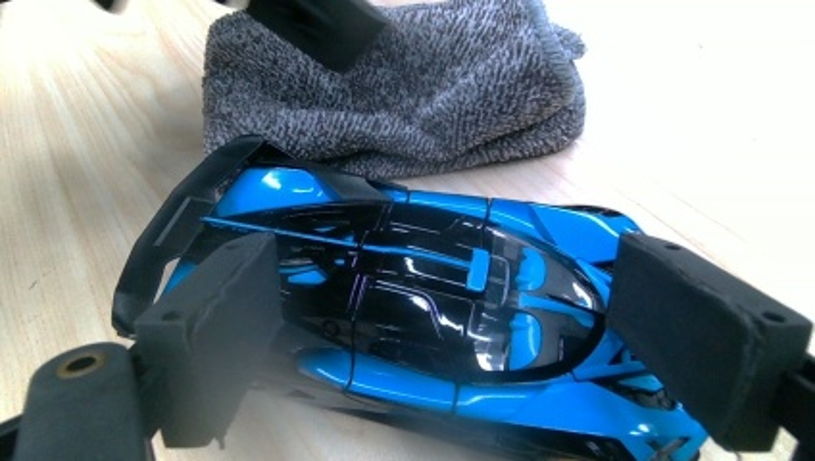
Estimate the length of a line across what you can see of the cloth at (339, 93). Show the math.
Real span ≈ 13.3 cm
Opposite edges: (204, 101), (578, 80)
Span in pixels = sqrt((578 - 204)^2 + (101 - 80)^2) = 375 px
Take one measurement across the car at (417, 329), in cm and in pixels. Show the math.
Real span ≈ 6.2 cm
Opposite edges: (400, 416), (446, 194)
Span in pixels = sqrt((446 - 400)^2 + (416 - 194)^2) = 227 px
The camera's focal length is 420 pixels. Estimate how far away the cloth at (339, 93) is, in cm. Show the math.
Depth = focal length * real span / span in pixels = 420 * 13.3 / 375 = 14.9 cm
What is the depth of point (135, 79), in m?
0.22
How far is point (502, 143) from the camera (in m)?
0.16
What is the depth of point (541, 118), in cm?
14.7
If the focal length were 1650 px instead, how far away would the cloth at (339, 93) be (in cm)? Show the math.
Depth = focal length * real span / span in pixels = 1650 * 13.3 / 375 = 58.5 cm
